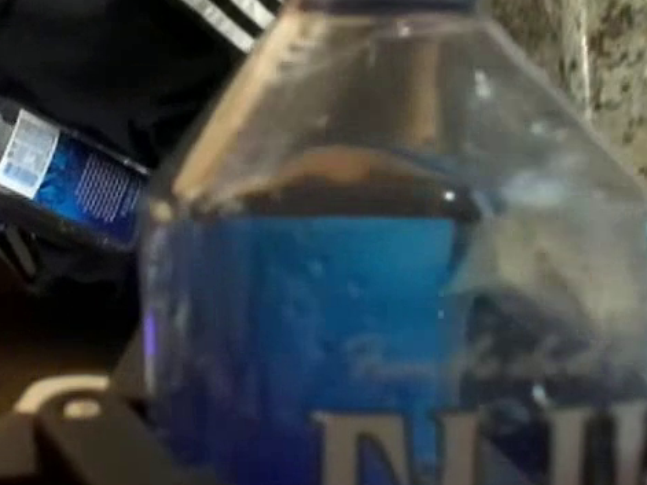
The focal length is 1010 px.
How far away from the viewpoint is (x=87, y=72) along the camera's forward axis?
582 millimetres

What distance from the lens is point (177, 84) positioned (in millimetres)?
603

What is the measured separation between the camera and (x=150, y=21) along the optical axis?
0.566 meters

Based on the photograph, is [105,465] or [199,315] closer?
[105,465]

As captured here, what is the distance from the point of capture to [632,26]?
0.743 m

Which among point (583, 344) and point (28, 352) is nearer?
point (583, 344)

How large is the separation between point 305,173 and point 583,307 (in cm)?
3.5

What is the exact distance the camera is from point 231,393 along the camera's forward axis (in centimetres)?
12.2

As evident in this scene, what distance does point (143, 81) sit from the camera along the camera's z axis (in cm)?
59.4

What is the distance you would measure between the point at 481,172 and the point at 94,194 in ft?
1.765

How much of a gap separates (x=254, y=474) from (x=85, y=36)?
487mm

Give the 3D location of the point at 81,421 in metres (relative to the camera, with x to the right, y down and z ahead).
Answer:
(-0.029, 0.021, 0.116)

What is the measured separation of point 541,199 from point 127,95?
50.5 centimetres

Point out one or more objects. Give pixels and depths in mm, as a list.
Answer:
- blue label (59,171): 614 mm

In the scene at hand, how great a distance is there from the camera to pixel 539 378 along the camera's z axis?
0.398 ft

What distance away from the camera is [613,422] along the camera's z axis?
12.5 cm

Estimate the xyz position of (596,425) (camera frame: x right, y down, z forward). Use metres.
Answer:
(0.031, 0.021, 0.124)

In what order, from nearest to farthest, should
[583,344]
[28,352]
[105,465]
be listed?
[105,465] → [583,344] → [28,352]
